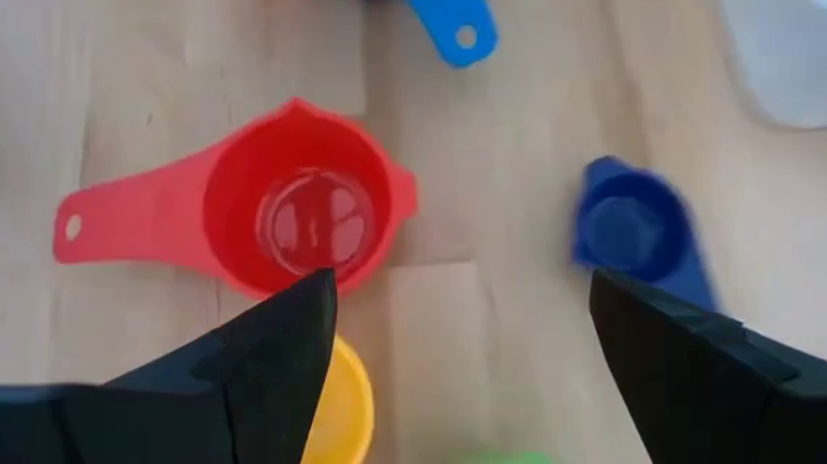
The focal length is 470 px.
**Viewing this photo upside down, on which side of the red cup located at <307, 216> does the small dark blue cup located at <627, 223> appear: right or left?**
Left

**Suppose a tracker confused the two and placed the small dark blue cup located at <627, 223> at the red cup located at <307, 216>'s location. In the image, is its error toward the left or right?**
Left

